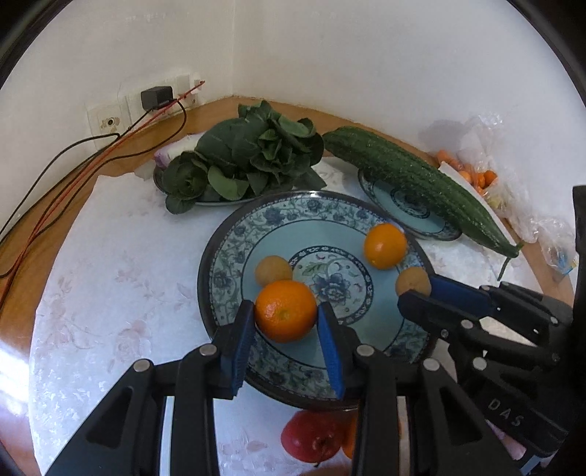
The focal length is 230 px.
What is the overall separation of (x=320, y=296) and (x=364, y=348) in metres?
0.072

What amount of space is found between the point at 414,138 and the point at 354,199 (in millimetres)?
365

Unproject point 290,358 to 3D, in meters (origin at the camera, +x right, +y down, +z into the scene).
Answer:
(0.004, 0.062, 0.119)

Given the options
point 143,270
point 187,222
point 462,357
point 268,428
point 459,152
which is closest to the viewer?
point 462,357

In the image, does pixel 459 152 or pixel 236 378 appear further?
pixel 459 152

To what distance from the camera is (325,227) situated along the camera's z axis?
0.624 ft

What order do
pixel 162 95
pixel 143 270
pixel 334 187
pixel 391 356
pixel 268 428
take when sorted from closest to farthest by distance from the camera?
pixel 268 428, pixel 391 356, pixel 143 270, pixel 334 187, pixel 162 95

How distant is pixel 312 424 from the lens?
0.080 metres

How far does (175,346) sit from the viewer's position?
4.70 inches

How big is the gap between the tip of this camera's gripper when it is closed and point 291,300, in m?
0.022

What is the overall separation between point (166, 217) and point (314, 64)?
483mm

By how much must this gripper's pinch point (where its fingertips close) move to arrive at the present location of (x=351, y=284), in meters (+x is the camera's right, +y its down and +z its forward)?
(0.049, -0.010, 0.026)

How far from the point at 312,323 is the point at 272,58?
0.601 metres

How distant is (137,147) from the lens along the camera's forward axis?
0.300 metres

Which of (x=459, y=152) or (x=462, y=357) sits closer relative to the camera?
(x=462, y=357)

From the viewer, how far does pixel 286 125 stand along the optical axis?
0.584ft

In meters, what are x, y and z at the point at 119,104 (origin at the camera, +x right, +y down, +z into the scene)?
(-0.314, -0.279, 0.273)

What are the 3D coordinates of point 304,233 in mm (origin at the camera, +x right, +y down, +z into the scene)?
(17, -14, 184)

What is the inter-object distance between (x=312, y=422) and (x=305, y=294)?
66 millimetres

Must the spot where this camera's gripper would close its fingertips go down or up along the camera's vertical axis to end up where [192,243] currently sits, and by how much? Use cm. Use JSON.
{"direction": "up", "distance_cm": 4.0}

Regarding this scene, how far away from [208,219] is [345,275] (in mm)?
124

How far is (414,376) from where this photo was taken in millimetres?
63

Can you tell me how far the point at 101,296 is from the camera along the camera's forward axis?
131 mm

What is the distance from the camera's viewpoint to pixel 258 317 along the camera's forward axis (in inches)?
4.39

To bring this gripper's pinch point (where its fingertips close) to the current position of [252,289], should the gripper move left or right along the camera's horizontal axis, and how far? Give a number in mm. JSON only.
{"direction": "left", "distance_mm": 20}

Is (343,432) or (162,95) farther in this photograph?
(162,95)

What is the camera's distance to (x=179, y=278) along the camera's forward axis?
5.94 inches
